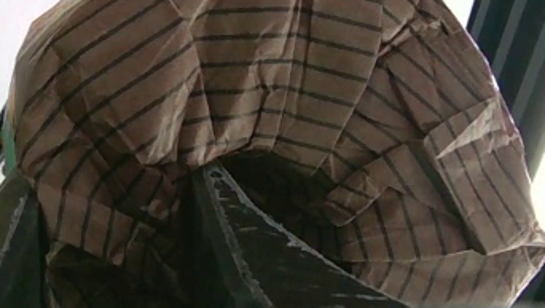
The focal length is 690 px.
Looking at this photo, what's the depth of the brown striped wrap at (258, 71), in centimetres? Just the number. 13.1
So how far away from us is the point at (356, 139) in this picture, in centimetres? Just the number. 13.9
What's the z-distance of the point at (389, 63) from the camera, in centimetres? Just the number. 13.8
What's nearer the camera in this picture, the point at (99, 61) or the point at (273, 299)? point at (273, 299)
